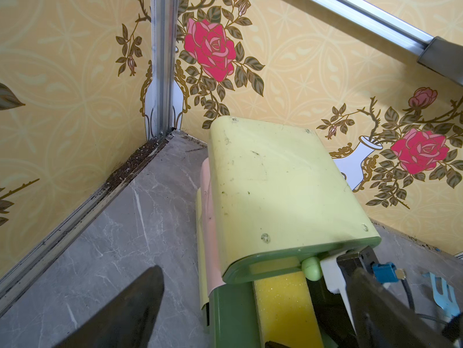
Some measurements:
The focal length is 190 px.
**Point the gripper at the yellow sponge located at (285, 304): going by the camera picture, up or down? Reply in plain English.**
Nudge it down.

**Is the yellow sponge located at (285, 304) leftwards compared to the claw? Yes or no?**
no

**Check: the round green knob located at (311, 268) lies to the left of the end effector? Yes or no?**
no

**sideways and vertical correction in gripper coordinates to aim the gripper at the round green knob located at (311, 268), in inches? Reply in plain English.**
Go 2.6 in right and 4.0 in down.

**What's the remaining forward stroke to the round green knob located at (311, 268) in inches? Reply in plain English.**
Close to 3.3 in.

